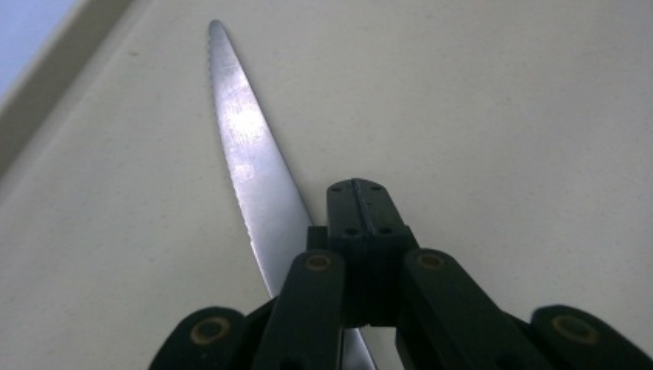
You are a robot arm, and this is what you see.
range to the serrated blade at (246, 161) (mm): 96
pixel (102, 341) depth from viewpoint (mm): 104
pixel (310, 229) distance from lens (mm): 88
